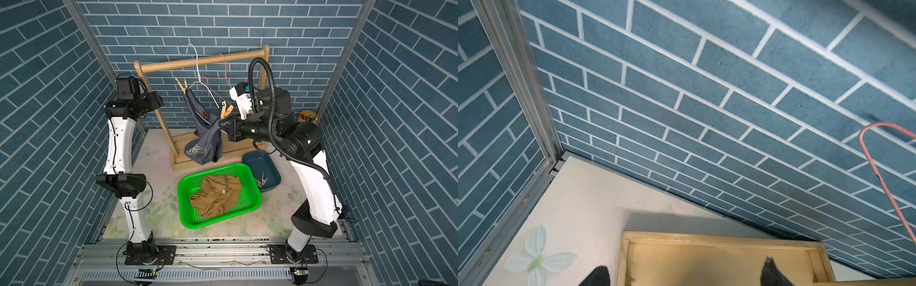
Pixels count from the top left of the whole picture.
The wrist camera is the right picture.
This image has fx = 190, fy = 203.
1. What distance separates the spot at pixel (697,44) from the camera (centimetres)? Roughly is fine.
25 cm from the camera.
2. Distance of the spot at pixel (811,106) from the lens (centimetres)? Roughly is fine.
27 cm or so.
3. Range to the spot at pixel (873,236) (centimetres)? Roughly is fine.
Estimated at 46 cm.
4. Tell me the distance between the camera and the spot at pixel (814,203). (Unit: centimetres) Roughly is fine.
42 cm, roughly.
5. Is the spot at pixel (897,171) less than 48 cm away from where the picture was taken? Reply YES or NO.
YES
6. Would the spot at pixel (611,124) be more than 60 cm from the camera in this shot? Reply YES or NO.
NO
